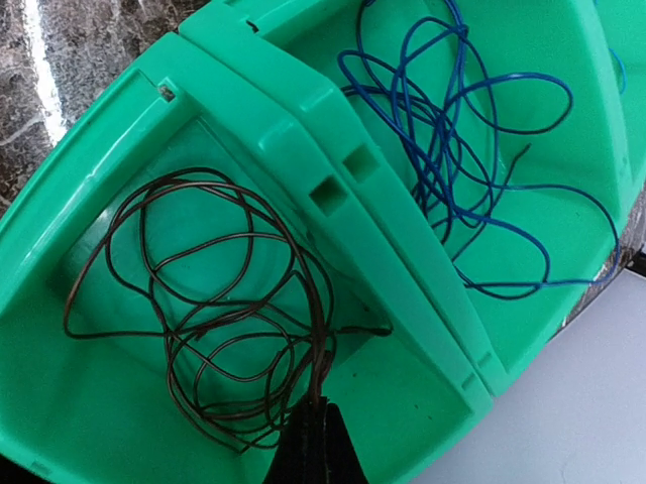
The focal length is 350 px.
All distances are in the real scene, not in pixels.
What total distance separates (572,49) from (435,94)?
72mm

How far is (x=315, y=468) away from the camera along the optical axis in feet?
0.205

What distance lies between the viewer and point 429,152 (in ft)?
0.510

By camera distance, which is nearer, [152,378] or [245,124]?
[245,124]

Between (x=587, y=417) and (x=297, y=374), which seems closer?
(x=297, y=374)

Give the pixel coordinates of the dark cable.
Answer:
(323, 348)

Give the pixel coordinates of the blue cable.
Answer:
(439, 166)

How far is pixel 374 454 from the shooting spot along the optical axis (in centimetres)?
12.9

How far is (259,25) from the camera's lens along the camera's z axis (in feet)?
0.270

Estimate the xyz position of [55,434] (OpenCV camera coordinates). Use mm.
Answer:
(-80, 59, 74)

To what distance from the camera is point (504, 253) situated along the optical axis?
15.7 cm

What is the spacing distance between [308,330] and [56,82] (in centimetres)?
15.9

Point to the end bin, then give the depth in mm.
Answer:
[61, 425], 79 mm

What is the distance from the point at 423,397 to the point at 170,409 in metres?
0.112

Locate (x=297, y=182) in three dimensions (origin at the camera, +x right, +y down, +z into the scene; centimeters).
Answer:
(-0.3, -1.1, 6.4)

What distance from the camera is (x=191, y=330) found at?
0.147 metres

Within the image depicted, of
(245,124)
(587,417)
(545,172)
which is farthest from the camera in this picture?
(587,417)

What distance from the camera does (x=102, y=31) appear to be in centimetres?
10.0

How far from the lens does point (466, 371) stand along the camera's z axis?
0.345 feet

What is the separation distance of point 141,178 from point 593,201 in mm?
207
